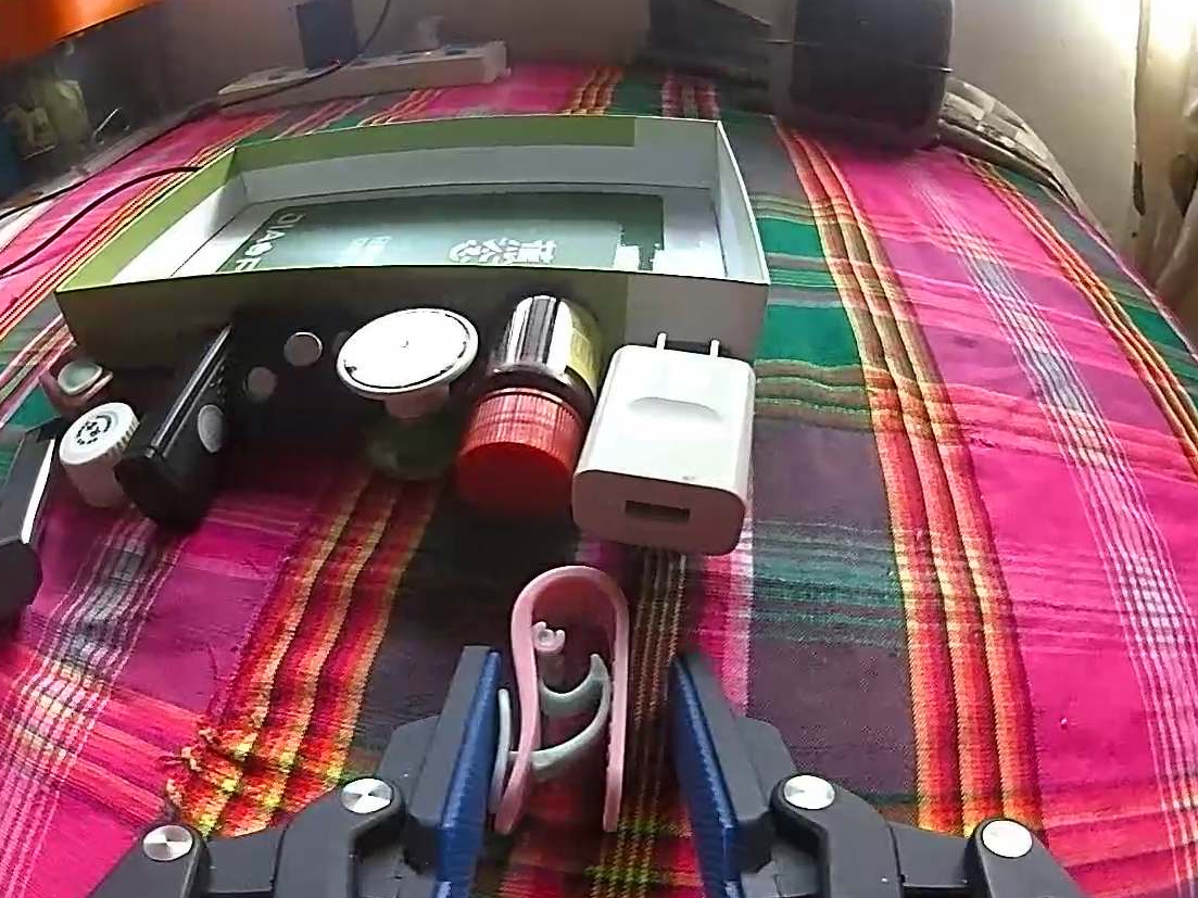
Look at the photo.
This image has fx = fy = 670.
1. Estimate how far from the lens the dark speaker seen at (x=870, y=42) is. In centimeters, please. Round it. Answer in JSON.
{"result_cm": 31}
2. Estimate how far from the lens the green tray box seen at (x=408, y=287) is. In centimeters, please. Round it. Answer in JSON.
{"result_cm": 17}
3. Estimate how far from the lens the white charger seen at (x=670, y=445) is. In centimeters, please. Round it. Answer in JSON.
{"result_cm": 13}
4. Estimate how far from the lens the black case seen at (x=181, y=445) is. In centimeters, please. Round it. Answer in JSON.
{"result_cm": 15}
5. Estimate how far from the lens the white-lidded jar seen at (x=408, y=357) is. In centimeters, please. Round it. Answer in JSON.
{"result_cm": 15}
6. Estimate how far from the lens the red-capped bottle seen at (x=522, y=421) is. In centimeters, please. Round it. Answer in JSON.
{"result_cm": 14}
